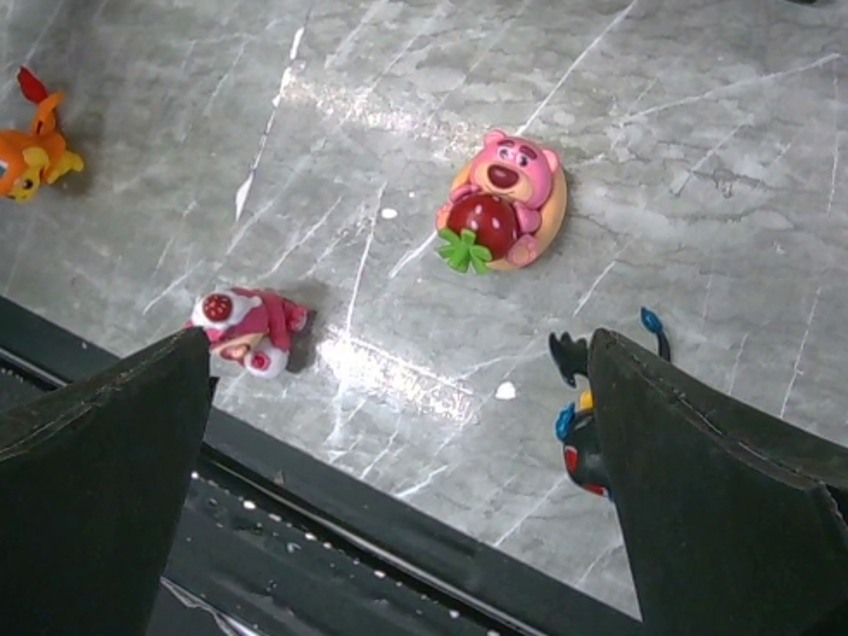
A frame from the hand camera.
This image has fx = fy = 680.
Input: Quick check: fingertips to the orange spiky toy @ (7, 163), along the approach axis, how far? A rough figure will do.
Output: 19 centimeters from the fingertips.
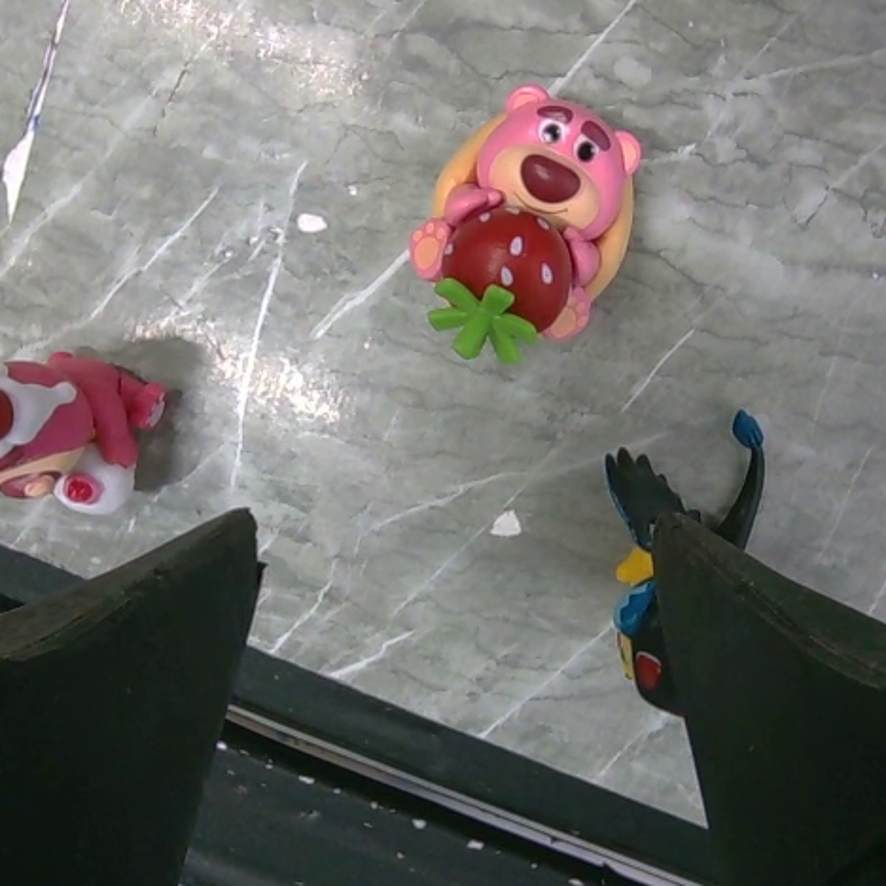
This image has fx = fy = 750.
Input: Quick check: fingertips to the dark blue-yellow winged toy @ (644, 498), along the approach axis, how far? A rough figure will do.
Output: 3 centimeters from the fingertips.
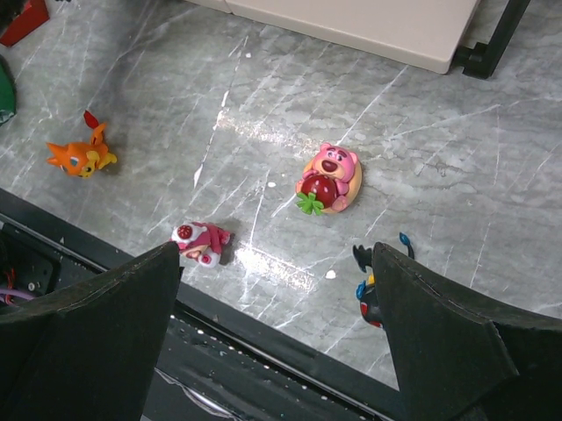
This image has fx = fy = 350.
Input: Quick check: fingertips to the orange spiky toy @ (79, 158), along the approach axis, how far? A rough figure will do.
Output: 19 centimeters from the fingertips.
